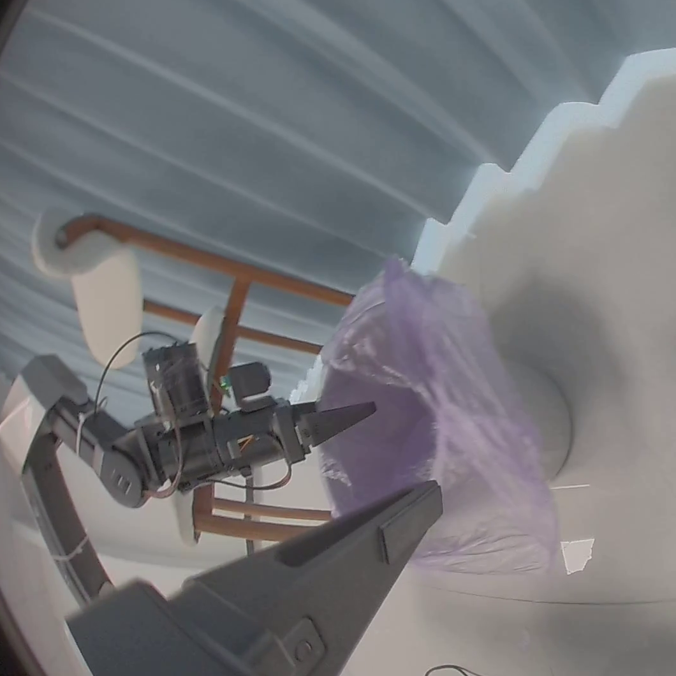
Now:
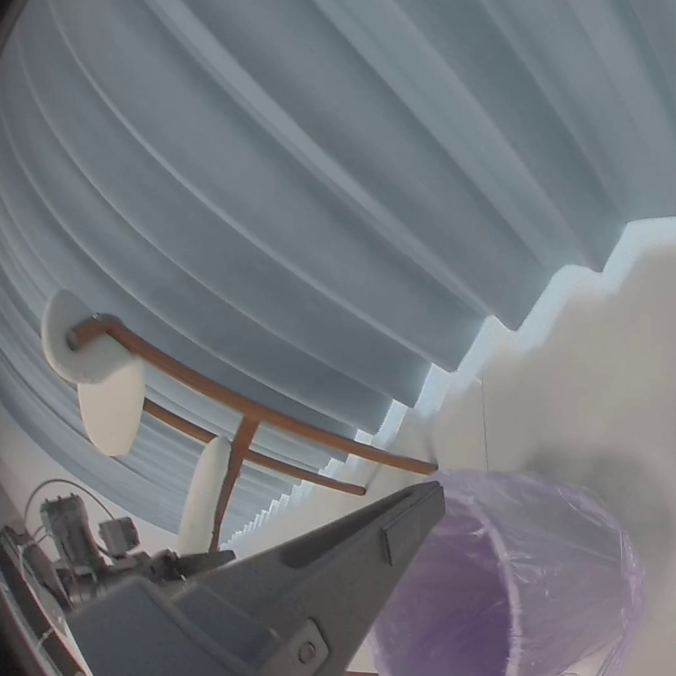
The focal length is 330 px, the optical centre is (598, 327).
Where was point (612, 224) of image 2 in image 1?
[612, 53]
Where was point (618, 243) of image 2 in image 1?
[619, 72]
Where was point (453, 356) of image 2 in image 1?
[446, 205]
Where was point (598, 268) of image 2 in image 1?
[596, 99]
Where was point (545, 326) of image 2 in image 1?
[542, 166]
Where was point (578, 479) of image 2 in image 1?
[573, 309]
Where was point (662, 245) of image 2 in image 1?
[668, 77]
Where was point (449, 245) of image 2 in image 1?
[434, 76]
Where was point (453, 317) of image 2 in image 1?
[445, 164]
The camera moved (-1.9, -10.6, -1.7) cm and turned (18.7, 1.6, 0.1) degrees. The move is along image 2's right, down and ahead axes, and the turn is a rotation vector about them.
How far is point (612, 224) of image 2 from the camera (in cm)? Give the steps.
Same point in image 1: (612, 53)
Lens distortion: too large to triangulate
Depth ≈ 64.9 cm
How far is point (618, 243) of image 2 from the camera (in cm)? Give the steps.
Same point in image 1: (619, 72)
Lens distortion: too large to triangulate
Depth ≈ 69.5 cm
